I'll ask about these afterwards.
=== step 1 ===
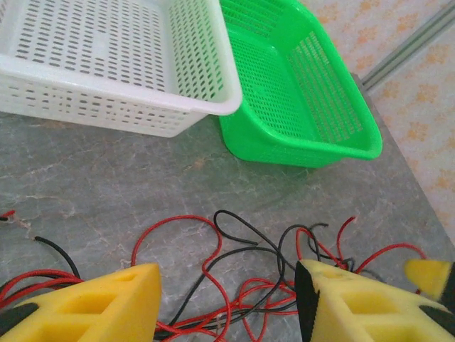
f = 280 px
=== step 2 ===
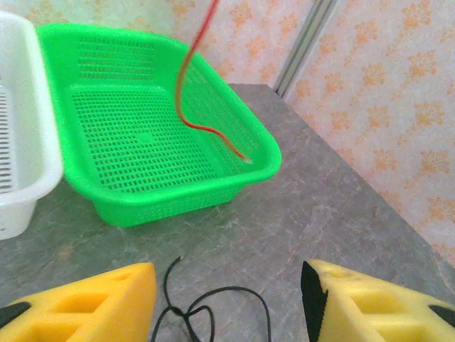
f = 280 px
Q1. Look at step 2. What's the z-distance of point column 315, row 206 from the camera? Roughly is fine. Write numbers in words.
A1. four hundred seventy-nine millimetres

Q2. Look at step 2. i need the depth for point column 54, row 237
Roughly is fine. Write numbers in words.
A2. three hundred one millimetres

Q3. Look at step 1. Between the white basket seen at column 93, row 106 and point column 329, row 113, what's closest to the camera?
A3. the white basket seen at column 93, row 106

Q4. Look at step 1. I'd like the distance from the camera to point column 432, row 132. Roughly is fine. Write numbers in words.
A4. six hundred seventy-eight millimetres

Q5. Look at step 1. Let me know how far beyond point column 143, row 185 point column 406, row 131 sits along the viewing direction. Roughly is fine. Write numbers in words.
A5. four hundred twenty-one millimetres

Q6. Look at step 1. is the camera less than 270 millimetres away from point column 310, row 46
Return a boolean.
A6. false

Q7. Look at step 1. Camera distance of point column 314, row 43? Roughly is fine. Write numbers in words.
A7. five hundred forty-five millimetres

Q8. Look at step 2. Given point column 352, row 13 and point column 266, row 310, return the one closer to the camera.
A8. point column 266, row 310

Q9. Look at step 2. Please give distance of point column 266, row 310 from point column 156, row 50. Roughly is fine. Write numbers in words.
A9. four hundred seventy-five millimetres

